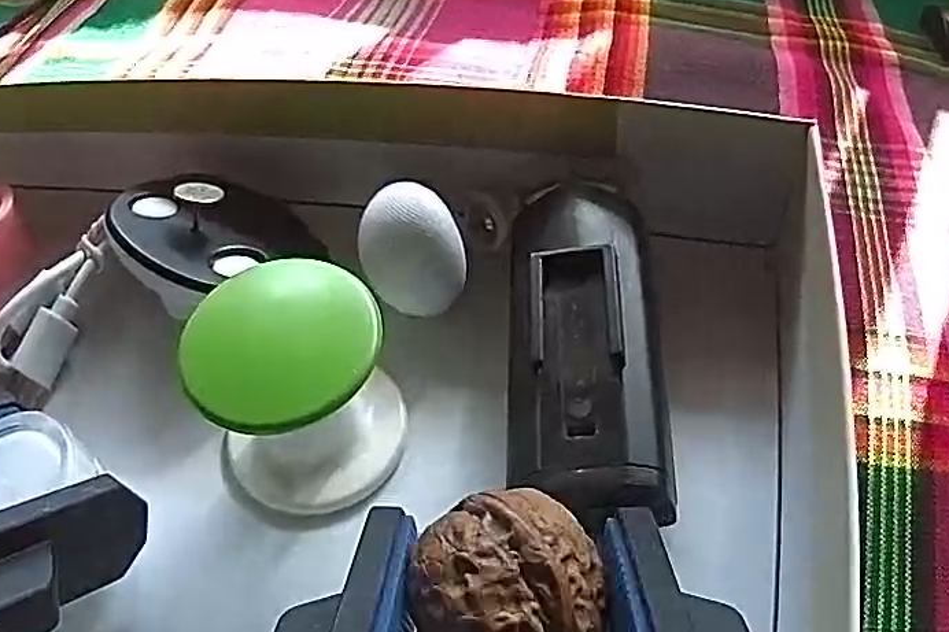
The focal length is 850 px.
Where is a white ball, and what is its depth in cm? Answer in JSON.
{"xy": [410, 248], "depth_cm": 15.2}
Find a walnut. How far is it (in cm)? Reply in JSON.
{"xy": [509, 581], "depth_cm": 10.1}
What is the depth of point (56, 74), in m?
0.236
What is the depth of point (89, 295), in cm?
17.6
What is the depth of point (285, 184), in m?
0.183
